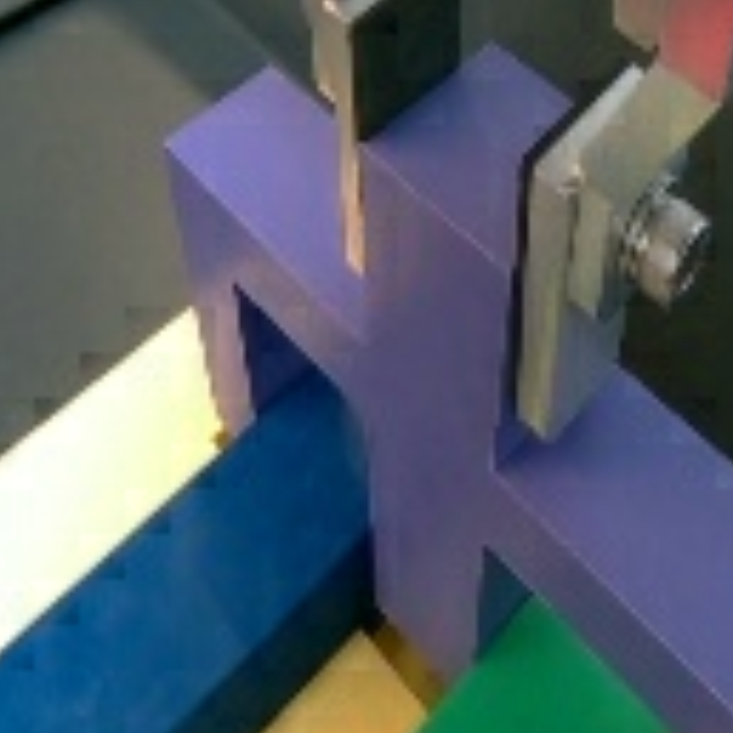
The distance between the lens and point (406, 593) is 19 centimetres.
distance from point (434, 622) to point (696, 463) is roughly 7 centimetres
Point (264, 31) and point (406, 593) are 29 centimetres apart.
